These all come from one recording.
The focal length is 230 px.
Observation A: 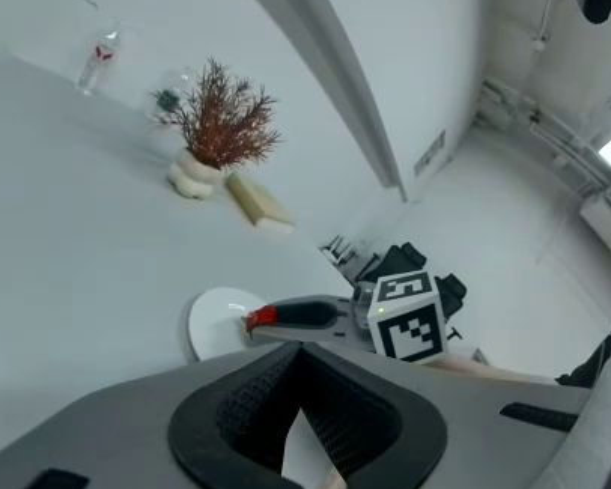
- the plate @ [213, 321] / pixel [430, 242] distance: 3.1 metres.
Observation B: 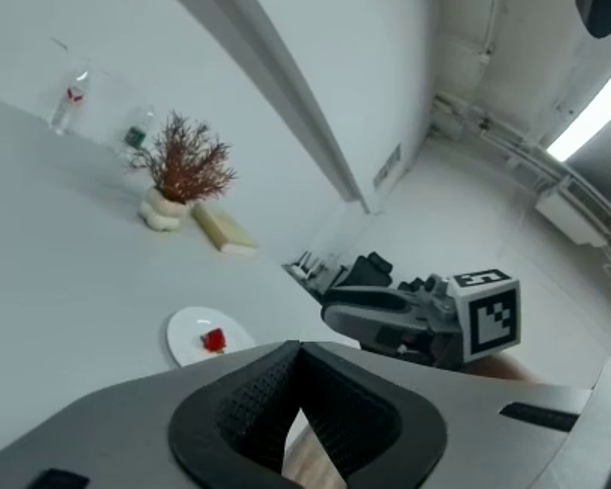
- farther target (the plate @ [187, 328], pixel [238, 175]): Pixel [238, 175].
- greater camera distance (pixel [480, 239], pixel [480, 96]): Pixel [480, 239].
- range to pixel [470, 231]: 2.7 metres.
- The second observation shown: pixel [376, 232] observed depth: 3.1 metres.
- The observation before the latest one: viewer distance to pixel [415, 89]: 1.2 metres.
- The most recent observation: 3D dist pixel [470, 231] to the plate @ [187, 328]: 3.4 metres.
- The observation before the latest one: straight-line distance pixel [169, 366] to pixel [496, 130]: 3.8 metres.
